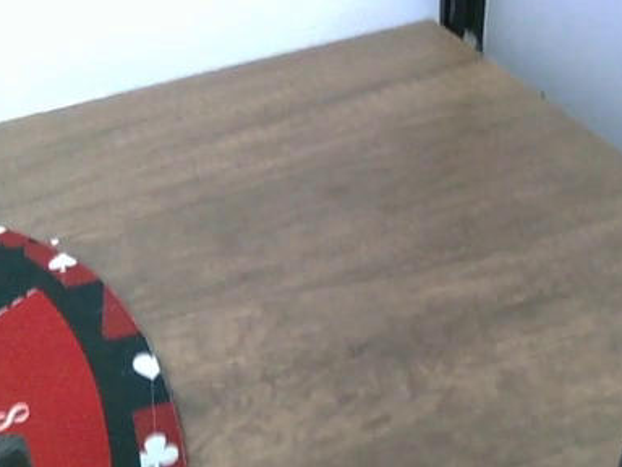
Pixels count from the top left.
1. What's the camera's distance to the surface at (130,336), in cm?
Approximately 26.8 cm
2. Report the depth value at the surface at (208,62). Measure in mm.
Approximately 509 mm
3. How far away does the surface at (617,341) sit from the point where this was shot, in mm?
Approximately 243 mm
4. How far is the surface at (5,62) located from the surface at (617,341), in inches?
Approximately 17.1 in
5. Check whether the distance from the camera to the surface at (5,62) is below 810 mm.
Yes
